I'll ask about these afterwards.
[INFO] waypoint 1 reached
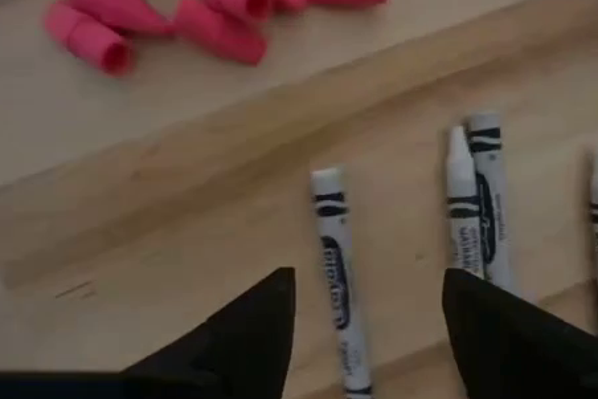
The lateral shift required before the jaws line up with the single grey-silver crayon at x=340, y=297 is 8 millimetres to the left.
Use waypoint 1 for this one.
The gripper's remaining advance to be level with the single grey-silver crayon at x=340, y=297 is 18 millimetres.
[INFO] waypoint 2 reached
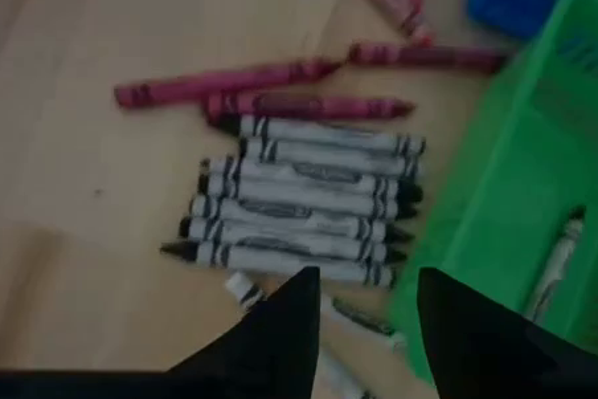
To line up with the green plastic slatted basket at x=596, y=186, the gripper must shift right.
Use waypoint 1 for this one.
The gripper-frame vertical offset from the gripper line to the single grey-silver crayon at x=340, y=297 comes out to 13 millimetres down.
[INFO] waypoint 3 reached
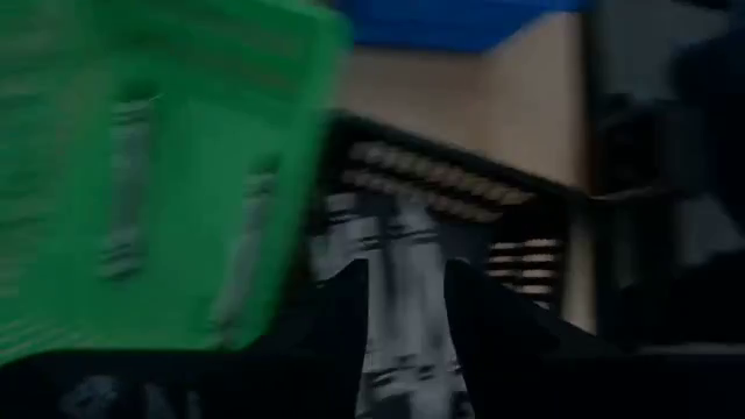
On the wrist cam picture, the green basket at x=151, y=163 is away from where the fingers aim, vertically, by 18 millimetres up.
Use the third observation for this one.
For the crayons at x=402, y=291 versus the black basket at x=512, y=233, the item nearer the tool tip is the crayons.
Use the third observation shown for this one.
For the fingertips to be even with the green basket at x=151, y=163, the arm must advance 71 millimetres.
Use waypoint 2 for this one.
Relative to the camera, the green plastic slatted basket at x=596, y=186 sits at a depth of 215 millimetres.
